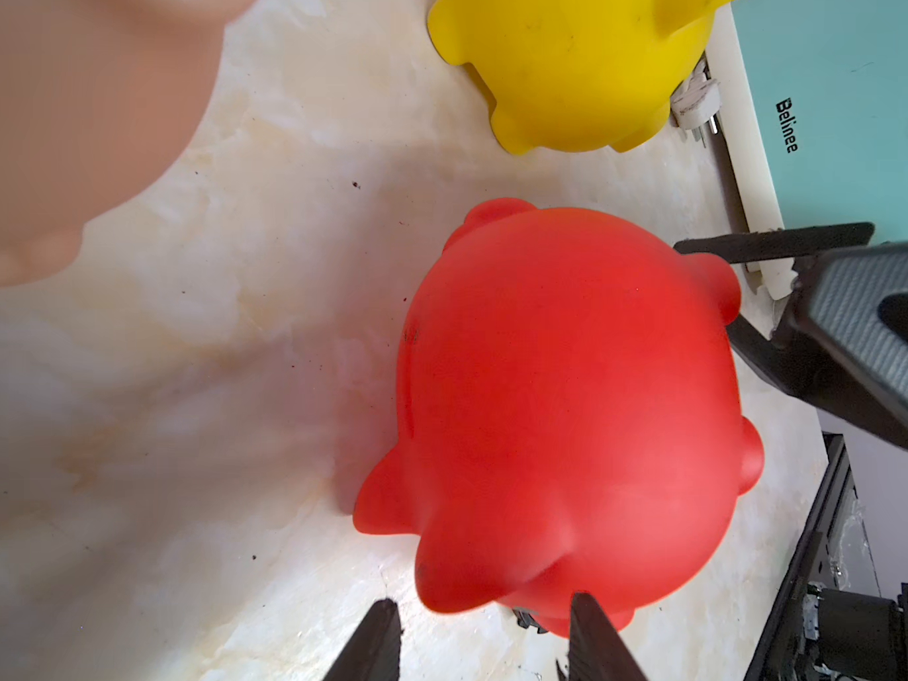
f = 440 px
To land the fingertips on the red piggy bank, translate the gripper two centimetres right, three centimetres up and two centimetres forward.
